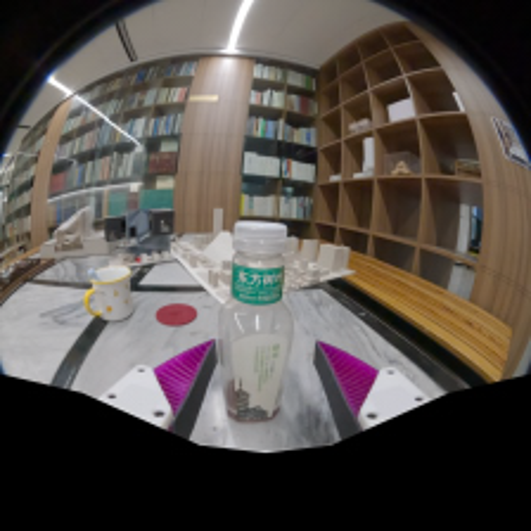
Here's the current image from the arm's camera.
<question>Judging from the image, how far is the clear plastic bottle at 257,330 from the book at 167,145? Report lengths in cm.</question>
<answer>281.5 cm</answer>
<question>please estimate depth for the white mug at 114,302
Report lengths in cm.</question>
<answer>31.3 cm</answer>
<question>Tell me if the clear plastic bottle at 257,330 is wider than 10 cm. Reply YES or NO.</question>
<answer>NO</answer>
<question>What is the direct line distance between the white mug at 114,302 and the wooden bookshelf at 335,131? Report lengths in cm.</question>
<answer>298.2 cm</answer>
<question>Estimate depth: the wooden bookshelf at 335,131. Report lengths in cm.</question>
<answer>226.9 cm</answer>
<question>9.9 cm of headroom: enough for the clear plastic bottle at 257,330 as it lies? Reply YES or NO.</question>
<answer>NO</answer>
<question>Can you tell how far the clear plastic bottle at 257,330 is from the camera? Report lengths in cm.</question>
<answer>14.5 cm</answer>
